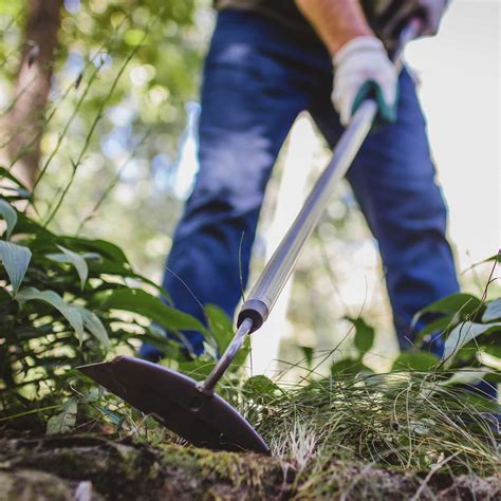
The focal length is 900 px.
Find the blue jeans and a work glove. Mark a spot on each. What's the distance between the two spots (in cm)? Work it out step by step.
Blue jeans: pixel (253, 147), depth ~ 206.3 cm
Work glove: pixel (364, 79), depth ~ 198.8 cm
Difference across the image ~ 28.2 cm
Depth difference = 206.3 - 198.8 = 7.5 cm
Total distance = sqrt(difference across the image**2 + depth difference**2) = sqrt(28.2**2 + 7.5**2) = 29.2 cm
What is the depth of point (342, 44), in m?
2.064
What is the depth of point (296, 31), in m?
2.220
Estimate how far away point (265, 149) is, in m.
2.085
